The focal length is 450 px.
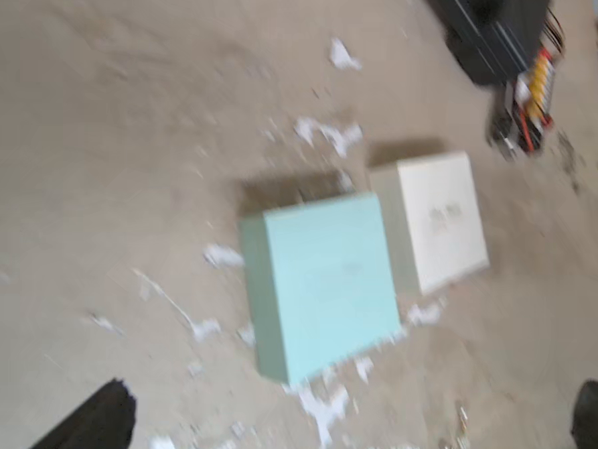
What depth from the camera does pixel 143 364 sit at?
26.4 centimetres

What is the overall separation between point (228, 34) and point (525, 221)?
37.4 centimetres

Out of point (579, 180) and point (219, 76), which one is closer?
point (219, 76)

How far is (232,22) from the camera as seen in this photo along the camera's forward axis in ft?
0.976

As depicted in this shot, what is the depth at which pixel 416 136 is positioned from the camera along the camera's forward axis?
0.392 m

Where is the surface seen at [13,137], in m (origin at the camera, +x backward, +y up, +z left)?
(-0.234, 0.042, 0.136)

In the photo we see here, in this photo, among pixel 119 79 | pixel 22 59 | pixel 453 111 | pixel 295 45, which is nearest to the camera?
pixel 22 59

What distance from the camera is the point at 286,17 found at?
32.2 centimetres

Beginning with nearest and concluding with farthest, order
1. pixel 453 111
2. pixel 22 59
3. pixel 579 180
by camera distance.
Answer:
pixel 22 59 < pixel 453 111 < pixel 579 180

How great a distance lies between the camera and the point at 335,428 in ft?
1.080

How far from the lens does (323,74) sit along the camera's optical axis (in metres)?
0.338

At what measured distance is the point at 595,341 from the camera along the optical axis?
552 mm

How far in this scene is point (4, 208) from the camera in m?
0.232

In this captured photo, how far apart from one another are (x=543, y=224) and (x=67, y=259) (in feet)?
1.576

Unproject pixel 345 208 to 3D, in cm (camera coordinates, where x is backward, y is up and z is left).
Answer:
(-29.7, 1.1, -3.2)

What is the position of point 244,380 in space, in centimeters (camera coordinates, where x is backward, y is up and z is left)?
(-29.4, -8.5, 3.0)

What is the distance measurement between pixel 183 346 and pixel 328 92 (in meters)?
0.191

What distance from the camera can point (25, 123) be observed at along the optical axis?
23.6 cm

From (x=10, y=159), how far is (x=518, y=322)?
0.449 meters

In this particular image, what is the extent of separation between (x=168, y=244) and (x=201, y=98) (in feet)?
0.281

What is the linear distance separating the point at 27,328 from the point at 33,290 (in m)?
0.016

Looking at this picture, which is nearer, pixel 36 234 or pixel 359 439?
pixel 36 234

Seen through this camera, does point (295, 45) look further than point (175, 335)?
Yes
